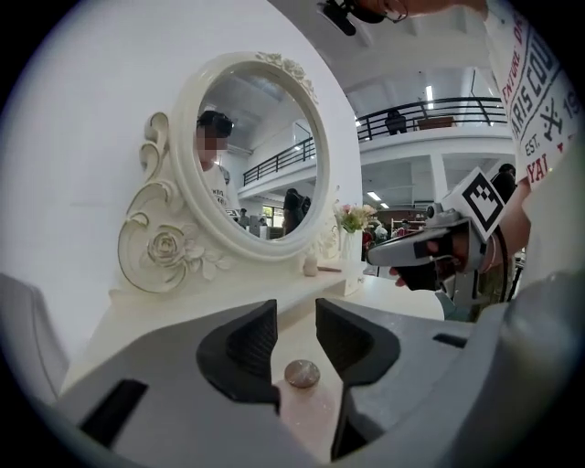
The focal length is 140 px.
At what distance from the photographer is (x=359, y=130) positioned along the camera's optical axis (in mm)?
2814

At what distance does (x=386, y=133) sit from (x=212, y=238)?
4104 mm

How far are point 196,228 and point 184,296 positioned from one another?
12.8 cm

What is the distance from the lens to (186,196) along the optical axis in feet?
0.64

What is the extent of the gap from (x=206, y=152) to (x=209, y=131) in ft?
0.18

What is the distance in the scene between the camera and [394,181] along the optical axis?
349.9 centimetres

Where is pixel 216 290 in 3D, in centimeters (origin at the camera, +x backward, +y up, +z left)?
(-24.8, -11.6, 15.7)

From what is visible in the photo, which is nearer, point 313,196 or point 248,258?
point 248,258

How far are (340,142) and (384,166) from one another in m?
2.98

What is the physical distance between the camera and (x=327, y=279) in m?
0.36

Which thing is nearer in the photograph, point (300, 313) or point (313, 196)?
point (300, 313)

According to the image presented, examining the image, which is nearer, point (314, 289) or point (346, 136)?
point (314, 289)

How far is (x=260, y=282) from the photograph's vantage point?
0.32 metres

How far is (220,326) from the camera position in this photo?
0.06m

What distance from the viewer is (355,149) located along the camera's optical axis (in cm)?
86.1

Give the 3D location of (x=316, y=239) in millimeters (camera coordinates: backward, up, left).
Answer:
(-480, -20, -81)

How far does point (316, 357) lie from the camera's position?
196 millimetres
